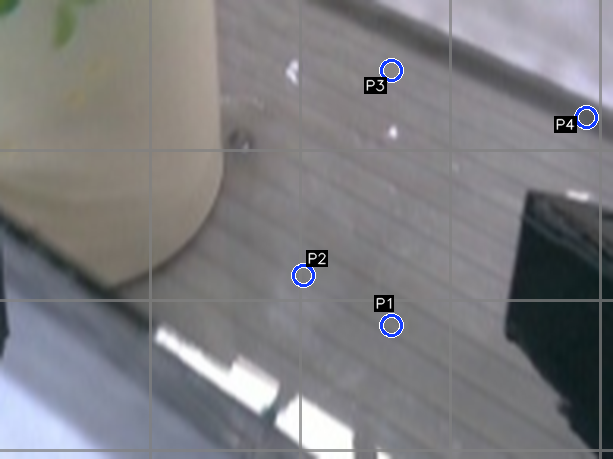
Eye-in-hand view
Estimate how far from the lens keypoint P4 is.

Approx. 22 cm.

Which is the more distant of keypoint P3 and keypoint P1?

Keypoint P3.

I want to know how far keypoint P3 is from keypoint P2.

Approx. 8 cm.

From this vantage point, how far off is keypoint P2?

Approx. 19 cm.

